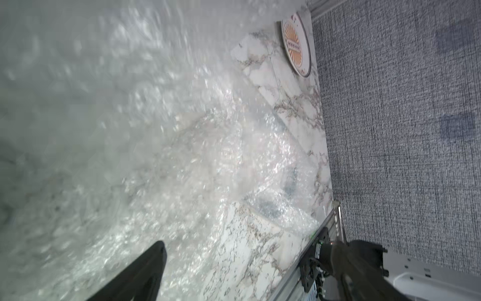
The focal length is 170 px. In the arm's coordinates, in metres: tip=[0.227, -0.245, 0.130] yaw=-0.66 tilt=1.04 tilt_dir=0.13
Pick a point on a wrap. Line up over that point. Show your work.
Wrap: pixel (130, 130)
Where the gripper would land: (156, 221)
Gap right in the picture ≈ -0.031 m
Gap up in the picture ≈ 0.081 m
Picture right, in the arm's axes = (cos(yaw), sin(yaw)) = (cos(-0.66), sin(-0.66)) = (0.790, -0.613)
Picture up, in the arm's axes = (-sin(yaw), cos(yaw)) = (0.613, 0.790)
Move = gap right × picture right + gap up × picture up = -0.031 × (0.790, -0.613) + 0.081 × (0.613, 0.790) = (0.025, 0.083) m
New position = tip + move = (0.227, -0.245) + (0.025, 0.083) = (0.252, -0.162) m
Distance to move = √(0.025² + 0.083²) = 0.087 m
Lined up before the move (within 0.02 m)? 0.087 ≥ 0.02, so no
